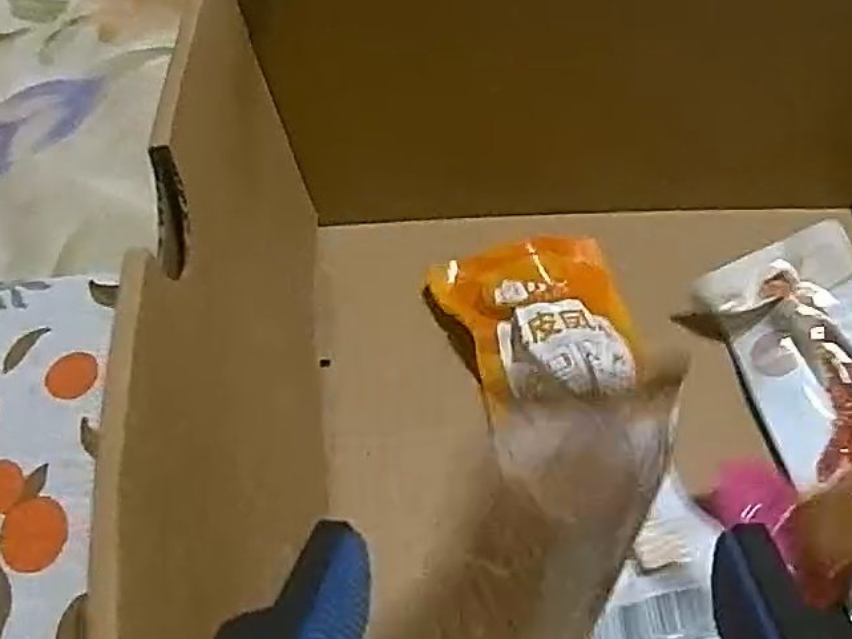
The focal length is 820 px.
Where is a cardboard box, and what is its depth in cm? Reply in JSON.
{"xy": [376, 108], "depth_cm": 28.1}
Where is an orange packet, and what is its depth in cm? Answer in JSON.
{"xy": [538, 306], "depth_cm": 28.5}
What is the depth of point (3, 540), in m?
0.21
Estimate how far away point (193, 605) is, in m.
0.12
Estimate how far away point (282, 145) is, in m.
0.27
